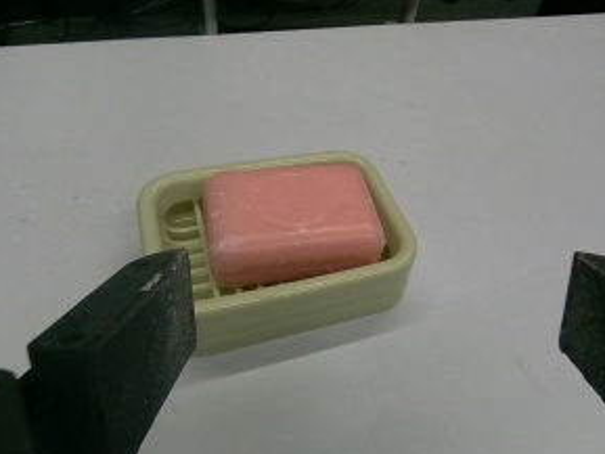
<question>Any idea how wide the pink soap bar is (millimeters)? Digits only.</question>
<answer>74</answer>
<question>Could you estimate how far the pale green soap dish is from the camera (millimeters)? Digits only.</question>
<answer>190</answer>
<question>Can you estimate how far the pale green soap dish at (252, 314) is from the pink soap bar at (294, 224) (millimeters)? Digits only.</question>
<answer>42</answer>
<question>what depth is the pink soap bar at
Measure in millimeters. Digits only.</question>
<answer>196</answer>
